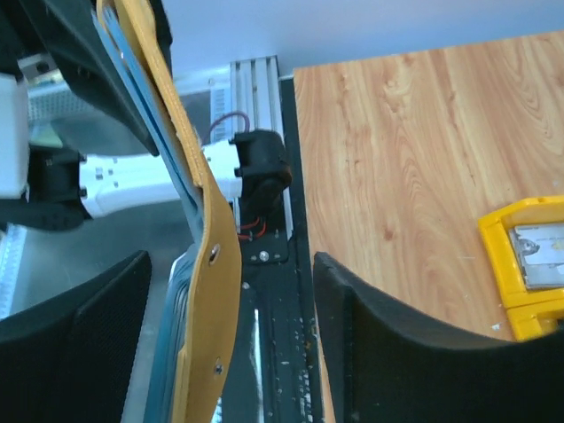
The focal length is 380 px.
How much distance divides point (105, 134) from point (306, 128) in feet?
1.255

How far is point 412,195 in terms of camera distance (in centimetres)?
59.1

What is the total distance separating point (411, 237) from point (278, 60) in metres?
0.423

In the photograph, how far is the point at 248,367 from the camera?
1.670ft

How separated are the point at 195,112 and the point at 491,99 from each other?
0.504 meters

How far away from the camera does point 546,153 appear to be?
1.962ft

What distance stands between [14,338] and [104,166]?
42.2 cm

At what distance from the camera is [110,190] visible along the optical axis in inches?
17.05

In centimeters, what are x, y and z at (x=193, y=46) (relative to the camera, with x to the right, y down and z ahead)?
(-16.5, -30.8, 69.6)

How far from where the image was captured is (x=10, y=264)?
1.991 ft

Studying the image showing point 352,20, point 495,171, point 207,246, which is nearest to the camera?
point 207,246

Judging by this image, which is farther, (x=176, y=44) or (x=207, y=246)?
(x=176, y=44)

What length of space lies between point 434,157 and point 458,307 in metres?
0.230

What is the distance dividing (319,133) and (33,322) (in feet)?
2.006

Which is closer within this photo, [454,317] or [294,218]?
[454,317]

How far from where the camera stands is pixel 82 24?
5.35 inches

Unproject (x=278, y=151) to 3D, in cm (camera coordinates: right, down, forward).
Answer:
(-0.6, -7.8, 49.4)

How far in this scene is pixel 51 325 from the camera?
73 millimetres

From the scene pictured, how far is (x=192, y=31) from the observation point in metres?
0.664

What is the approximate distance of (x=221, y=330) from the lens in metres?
0.116

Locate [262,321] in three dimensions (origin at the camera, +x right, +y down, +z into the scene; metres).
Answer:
(-0.029, 0.153, 0.533)

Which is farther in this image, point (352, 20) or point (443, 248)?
point (352, 20)

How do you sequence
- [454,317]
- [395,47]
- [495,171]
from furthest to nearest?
[395,47] → [495,171] → [454,317]
